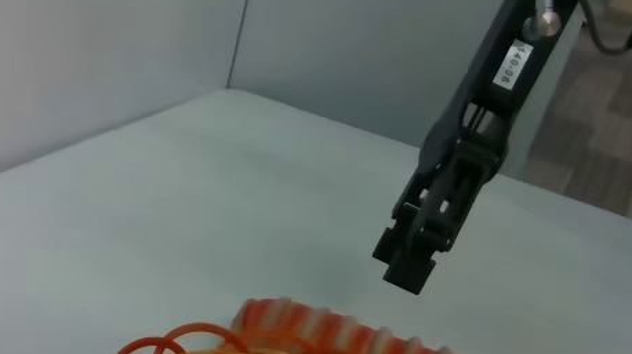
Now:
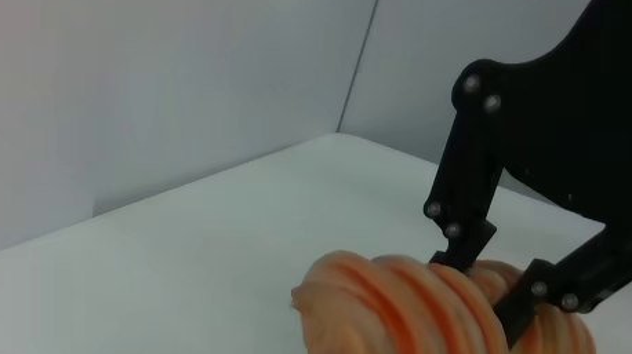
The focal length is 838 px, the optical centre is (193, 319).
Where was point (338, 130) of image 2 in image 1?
[228, 86]
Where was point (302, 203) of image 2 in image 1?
[190, 162]
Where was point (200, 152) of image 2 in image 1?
[81, 113]
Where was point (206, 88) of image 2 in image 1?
[81, 47]
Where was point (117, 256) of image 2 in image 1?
out of view
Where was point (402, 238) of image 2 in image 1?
[288, 193]
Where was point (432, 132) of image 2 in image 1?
[318, 86]
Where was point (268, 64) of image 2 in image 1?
[146, 20]
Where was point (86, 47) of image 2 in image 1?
out of view
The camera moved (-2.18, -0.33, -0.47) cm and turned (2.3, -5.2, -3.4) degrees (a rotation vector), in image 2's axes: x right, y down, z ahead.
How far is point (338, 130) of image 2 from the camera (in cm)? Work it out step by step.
Match in image 1: (228, 86)
Lens distortion: small
With the camera's turn undone = (228, 86) rotated by (-2.3, 5.2, 3.4) degrees = (317, 125)
Parallax in x = 317 - 338 = -21 px
Pixels from centre = 317 - 193 = 124 px
Depth = (focal length × move right - pixels from centre × move ahead) / parallax = (838 × (-2.18) - 124 × (-0.47)) / (-21) = (-1826.84 - (-58.28)) / (-21) = -1768.56 / (-21) = 84.2 cm
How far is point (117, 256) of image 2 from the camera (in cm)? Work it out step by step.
Match in image 1: out of view, so can't triangulate
Depth ≈ 52.1 cm
